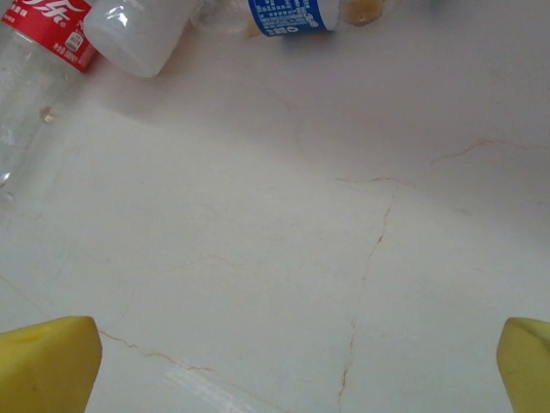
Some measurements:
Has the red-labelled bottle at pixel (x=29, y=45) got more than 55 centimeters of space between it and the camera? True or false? false
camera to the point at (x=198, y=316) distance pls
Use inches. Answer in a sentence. Looking through the camera, the point at (x=198, y=316) is about 9.7 inches away.
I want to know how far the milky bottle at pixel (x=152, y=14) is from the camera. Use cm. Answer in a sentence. From the viewpoint of this photo, the milky bottle at pixel (x=152, y=14) is 26.6 centimeters away.
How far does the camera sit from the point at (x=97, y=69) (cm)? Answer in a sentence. Along the camera's viewing axis, the point at (x=97, y=69) is 33.6 centimeters out.
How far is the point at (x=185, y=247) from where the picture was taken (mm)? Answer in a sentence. The estimated depth of the point at (x=185, y=247) from the camera is 263 millimeters.
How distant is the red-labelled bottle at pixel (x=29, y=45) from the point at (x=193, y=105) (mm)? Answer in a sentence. In the real scene, the point at (x=193, y=105) and the red-labelled bottle at pixel (x=29, y=45) are separated by 128 millimeters, point to point.
